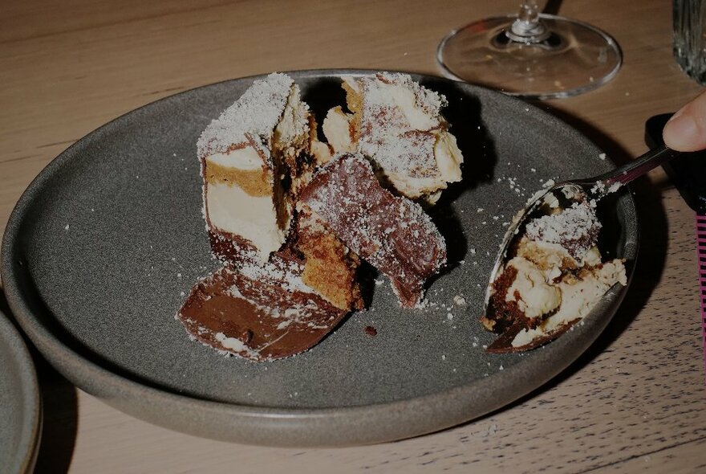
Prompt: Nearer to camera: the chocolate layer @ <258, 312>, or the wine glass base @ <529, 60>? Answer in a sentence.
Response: I'd say the chocolate layer.

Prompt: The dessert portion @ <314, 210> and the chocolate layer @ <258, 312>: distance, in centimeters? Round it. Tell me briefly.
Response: Around 4 centimetres.

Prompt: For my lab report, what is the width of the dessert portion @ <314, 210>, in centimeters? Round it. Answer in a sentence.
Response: My estimate is 10 centimetres.

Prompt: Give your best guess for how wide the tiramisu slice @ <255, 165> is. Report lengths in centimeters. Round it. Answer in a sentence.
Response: My estimate is 3 centimetres.

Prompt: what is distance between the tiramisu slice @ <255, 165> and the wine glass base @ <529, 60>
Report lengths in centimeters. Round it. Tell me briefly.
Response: roughly 18 centimetres

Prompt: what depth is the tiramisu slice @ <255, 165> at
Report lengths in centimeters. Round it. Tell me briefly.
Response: 32 centimetres, roughly.

